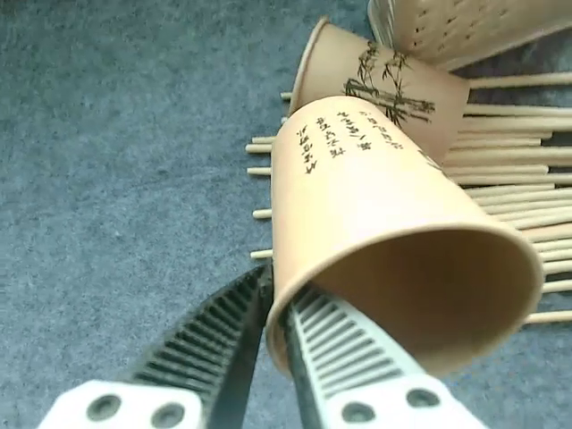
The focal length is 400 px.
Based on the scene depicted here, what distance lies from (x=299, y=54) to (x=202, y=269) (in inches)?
6.79

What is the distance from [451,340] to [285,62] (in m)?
0.23

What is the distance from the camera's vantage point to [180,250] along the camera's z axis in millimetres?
305

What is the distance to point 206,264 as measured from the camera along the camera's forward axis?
0.30 m

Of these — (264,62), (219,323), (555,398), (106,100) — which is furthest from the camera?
(106,100)

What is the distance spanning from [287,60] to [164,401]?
0.27 metres

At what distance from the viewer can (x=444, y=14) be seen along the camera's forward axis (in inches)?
7.79

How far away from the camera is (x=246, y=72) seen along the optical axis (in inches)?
11.83

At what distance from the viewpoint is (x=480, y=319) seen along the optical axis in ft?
0.45

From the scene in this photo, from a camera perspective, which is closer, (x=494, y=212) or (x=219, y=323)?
(x=219, y=323)

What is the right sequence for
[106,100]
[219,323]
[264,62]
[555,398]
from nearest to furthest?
1. [219,323]
2. [555,398]
3. [264,62]
4. [106,100]

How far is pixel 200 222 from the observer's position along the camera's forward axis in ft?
0.99

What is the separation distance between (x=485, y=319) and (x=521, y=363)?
15.1 centimetres

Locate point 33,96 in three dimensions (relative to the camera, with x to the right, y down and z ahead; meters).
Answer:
(-0.214, -0.099, 0.344)

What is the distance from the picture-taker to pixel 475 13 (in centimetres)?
20.7

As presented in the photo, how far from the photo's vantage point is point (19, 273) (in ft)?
1.10

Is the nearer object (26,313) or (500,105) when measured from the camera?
(500,105)

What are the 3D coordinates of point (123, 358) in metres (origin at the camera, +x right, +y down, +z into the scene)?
(-0.124, 0.111, 0.310)

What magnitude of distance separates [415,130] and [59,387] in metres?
0.33

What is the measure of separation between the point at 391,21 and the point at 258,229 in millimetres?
156

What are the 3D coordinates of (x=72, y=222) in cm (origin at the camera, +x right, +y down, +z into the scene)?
(-17.2, 0.7, 32.7)

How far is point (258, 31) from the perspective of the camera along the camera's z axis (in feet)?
0.98
